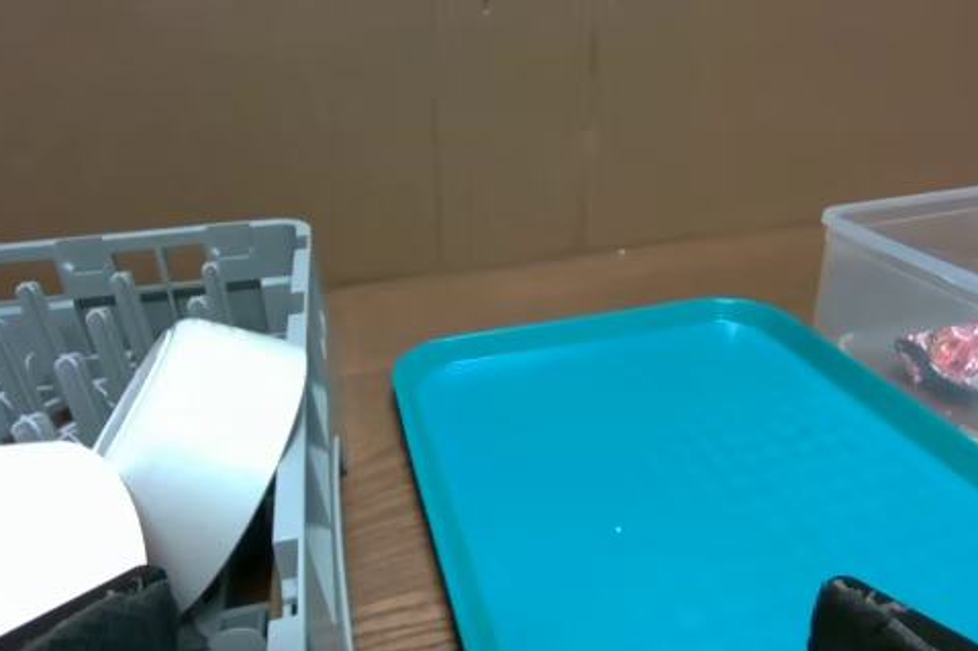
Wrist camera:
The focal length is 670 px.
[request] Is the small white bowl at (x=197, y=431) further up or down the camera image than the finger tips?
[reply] up
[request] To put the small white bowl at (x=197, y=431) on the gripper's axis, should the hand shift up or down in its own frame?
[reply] down
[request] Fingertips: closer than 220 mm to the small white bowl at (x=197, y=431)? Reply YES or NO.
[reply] YES
